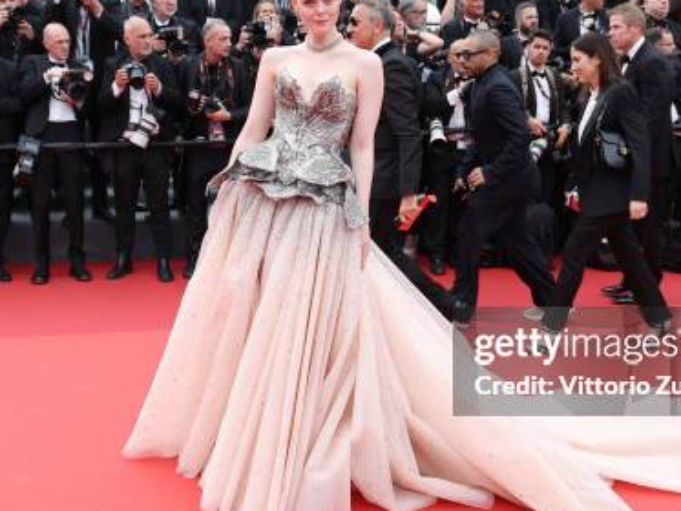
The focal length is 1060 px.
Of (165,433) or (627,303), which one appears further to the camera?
(627,303)

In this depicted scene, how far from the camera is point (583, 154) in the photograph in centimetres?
521

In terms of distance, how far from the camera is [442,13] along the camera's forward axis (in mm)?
10029

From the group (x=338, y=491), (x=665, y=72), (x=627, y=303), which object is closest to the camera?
(x=338, y=491)

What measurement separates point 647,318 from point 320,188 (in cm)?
241

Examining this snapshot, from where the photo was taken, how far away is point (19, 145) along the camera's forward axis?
23.6ft

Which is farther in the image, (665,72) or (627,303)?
(627,303)

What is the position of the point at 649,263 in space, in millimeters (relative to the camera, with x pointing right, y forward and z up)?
(1710, 5854, -45)

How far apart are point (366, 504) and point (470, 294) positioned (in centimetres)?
265

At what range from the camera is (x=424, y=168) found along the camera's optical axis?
26.0 ft

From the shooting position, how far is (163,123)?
7523 millimetres

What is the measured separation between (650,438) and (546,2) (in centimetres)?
703

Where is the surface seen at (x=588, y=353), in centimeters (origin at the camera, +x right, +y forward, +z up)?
(132, 562, -52)

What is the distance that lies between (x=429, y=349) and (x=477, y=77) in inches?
95.1

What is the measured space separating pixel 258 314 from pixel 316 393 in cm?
33

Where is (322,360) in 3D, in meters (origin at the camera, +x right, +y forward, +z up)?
(-0.06, 3.46, -0.34)

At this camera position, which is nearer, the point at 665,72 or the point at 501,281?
the point at 665,72

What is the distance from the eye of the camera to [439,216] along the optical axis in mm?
7879

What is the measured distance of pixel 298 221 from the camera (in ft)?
11.8

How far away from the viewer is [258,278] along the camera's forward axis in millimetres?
3646

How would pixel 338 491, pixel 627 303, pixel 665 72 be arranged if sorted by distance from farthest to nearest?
pixel 627 303, pixel 665 72, pixel 338 491

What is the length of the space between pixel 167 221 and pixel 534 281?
291 cm

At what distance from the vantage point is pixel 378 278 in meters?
3.72
